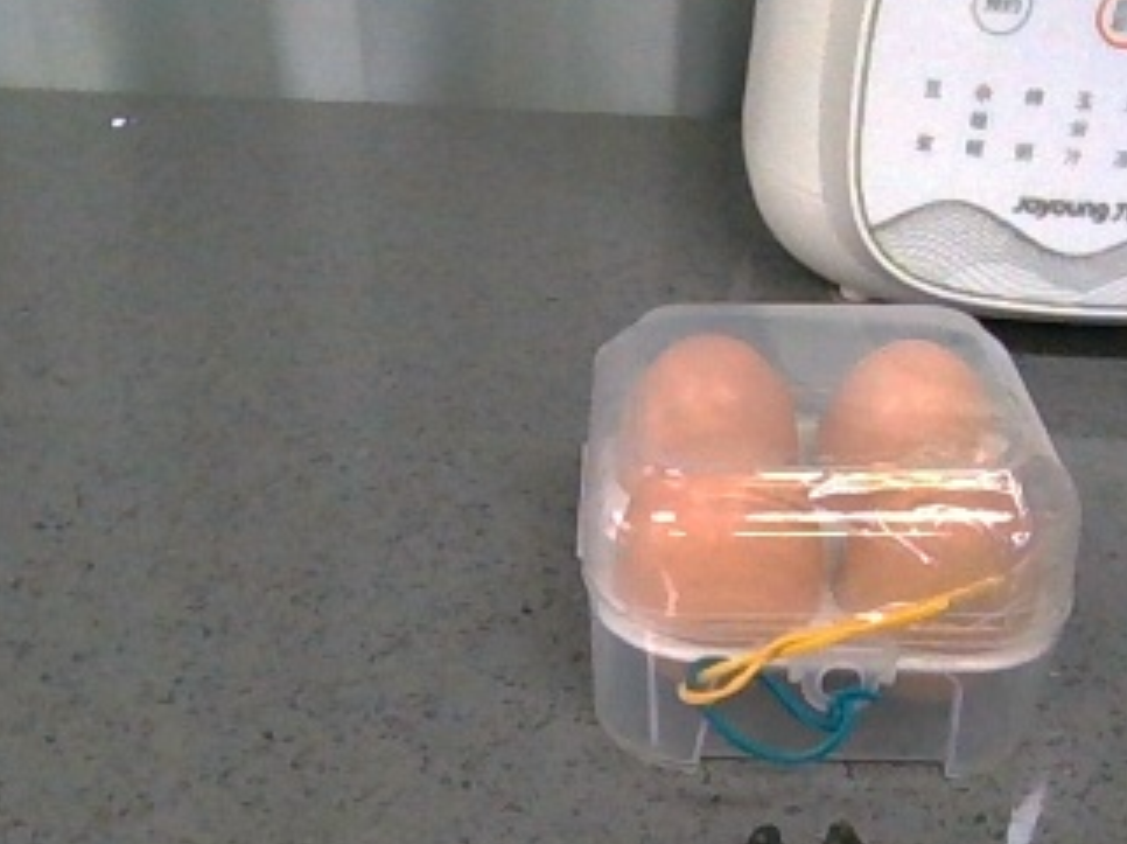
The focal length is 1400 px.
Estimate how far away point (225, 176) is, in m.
0.597
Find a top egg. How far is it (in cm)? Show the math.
Position in the image: (708, 407)
Endpoints: (631, 402), (792, 402)
Size in pixels = 792 - 631 = 161 px
Real size ≈ 3.7 cm
Depth = focal length · real size / size in pixels = 1400 · 3.7 / 161 = 32.2 cm
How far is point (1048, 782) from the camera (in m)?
0.300
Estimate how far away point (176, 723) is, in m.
0.301
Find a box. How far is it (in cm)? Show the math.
Position in the image: (824, 492)
Endpoints: (578, 526), (1075, 544)
Size in pixels = √((1075 - 578)² + (544 - 526)²) = 497 px
Real size ≈ 10.0 cm
Depth = focal length · real size / size in pixels = 1400 · 10.0 / 497 = 28.2 cm
